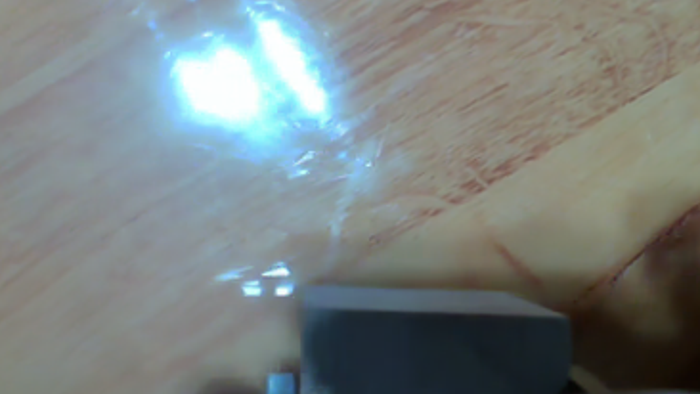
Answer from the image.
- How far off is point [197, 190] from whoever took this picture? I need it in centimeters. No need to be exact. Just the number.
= 28
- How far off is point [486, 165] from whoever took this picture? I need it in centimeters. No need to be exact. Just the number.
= 28
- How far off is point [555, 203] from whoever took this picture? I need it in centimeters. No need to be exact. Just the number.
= 28
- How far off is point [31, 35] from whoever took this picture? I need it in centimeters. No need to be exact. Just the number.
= 27
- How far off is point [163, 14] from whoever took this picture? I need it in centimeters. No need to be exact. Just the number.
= 27
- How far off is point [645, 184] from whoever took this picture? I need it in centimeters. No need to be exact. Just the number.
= 29
